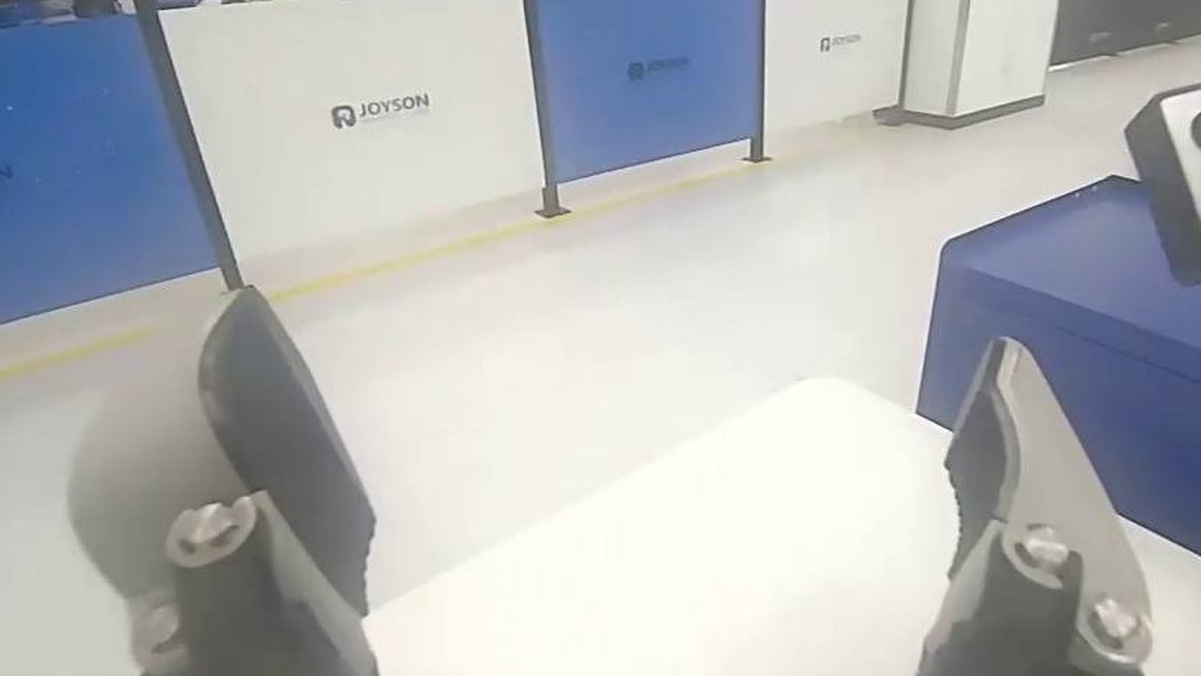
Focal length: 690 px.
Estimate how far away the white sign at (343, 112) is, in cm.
280.7
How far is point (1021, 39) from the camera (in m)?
4.432
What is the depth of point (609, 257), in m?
2.993
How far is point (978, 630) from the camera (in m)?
0.075
